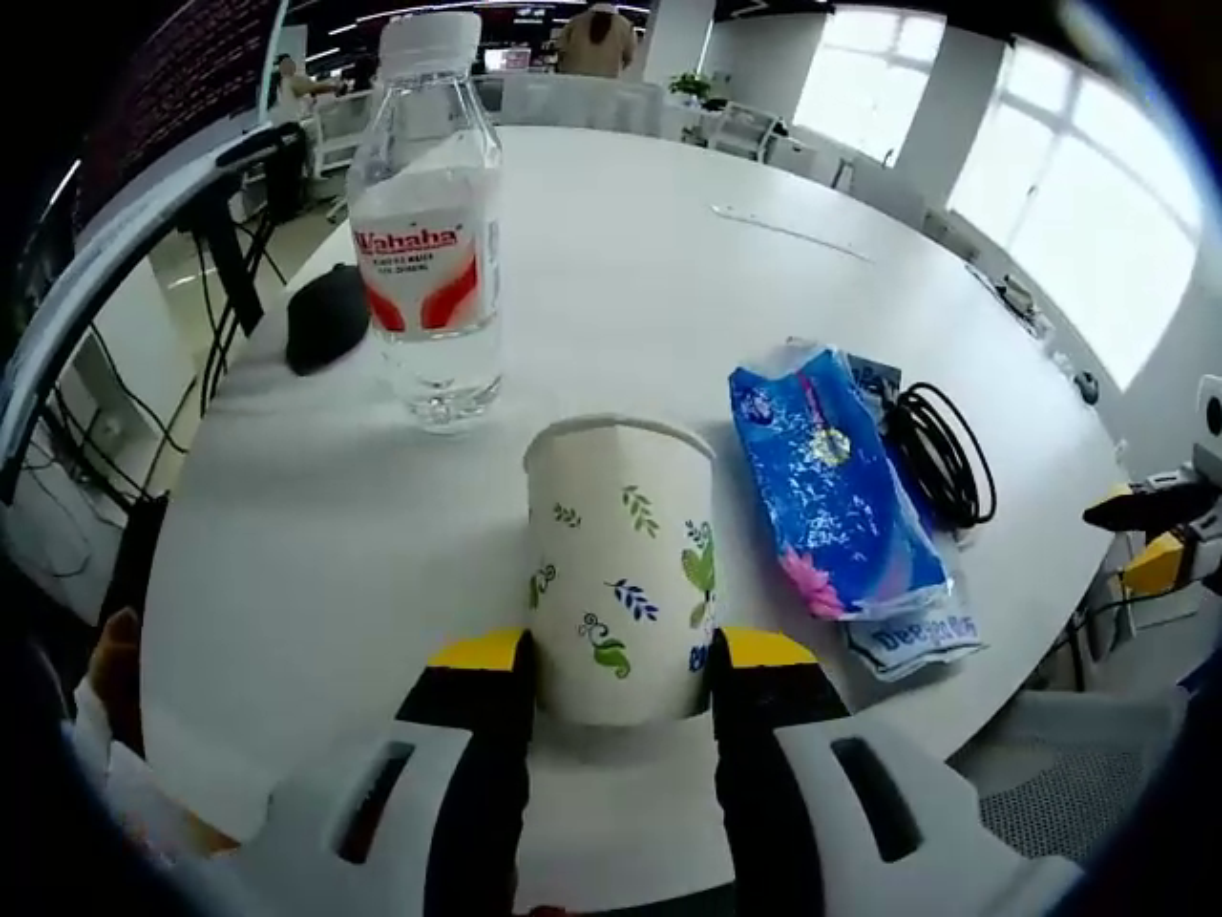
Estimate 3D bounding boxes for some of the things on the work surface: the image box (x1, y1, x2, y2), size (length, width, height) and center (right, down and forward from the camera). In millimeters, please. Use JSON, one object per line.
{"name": "blue tissue packet", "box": [729, 348, 951, 621], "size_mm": [141, 65, 48], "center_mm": [96, 14, 166]}

